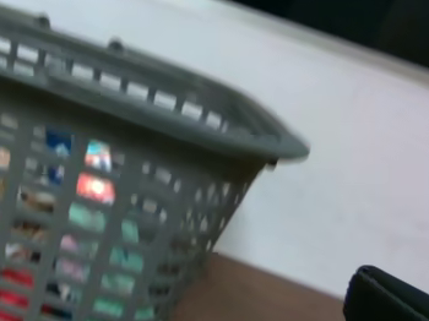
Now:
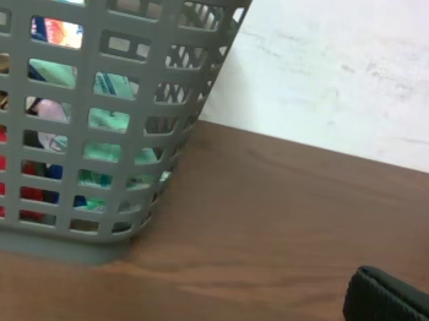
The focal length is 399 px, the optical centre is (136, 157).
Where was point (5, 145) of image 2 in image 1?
[31, 290]
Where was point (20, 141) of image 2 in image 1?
[43, 289]
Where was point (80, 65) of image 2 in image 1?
[101, 241]
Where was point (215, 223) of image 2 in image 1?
out of view
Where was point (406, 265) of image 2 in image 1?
out of view
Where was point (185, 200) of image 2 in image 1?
out of view
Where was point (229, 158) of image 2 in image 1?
[225, 292]
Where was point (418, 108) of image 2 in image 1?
[408, 262]
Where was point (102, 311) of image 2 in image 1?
out of view
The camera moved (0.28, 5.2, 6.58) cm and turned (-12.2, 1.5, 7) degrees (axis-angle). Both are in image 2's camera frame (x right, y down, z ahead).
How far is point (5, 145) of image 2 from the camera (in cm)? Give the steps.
Match in image 1: (31, 290)
Lens distortion: small
Corrected for the turn = (31, 290) rotated by (12.2, -1.5, -7) degrees = (36, 213)
Disparity in y = 213 - 145 = 68 px
Pixels from centre = 213 - 157 = 56 px
Depth = (focal length * move down - pixels from centre * move ahead) / disparity = (399 * 5.2 - 56 * 6.58) / 68 = (2074.8 - 368.48) / 68 = 1706.32 / 68 = 25.1 cm
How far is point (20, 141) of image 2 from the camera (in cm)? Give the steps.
Match in image 1: (43, 289)
Lens distortion: small
Corrected for the turn = (43, 289) rotated by (12.2, -1.5, -7) degrees = (48, 211)
Disparity in y = 211 - 141 = 70 px
Pixels from centre = 211 - 157 = 54 px
Depth = (focal length * move down - pixels from centre * move ahead) / disparity = (399 * 5.2 - 54 * 6.58) / 70 = (2074.8 - 355.32) / 70 = 1719.48 / 70 = 24.6 cm
